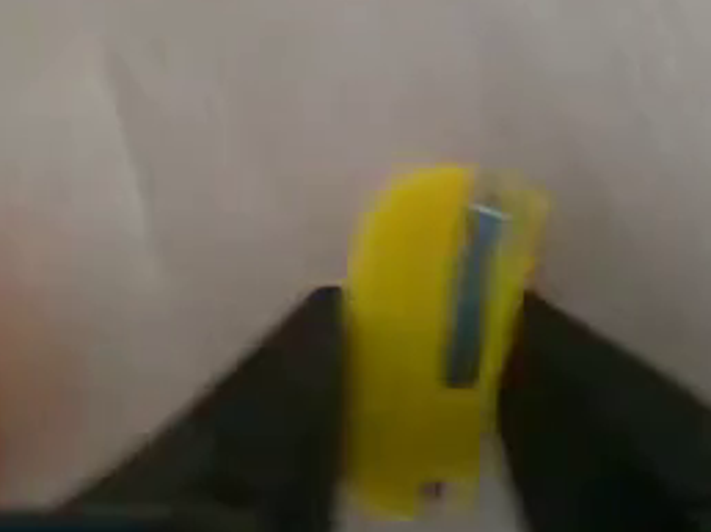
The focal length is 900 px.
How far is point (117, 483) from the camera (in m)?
0.062
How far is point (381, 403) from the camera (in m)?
0.098
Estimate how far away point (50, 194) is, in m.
0.121
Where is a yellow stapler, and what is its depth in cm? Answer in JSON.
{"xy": [428, 332], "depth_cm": 9.8}
